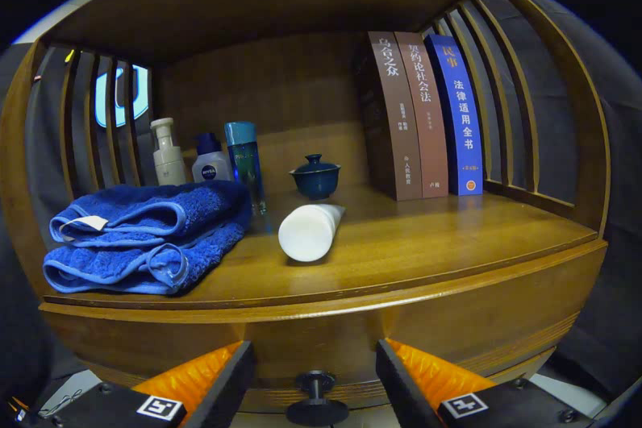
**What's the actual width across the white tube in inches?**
1.5

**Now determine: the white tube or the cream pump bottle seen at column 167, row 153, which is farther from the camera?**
cream pump bottle

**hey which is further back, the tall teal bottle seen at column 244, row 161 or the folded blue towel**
tall teal bottle

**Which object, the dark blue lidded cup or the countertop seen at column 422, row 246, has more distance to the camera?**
dark blue lidded cup

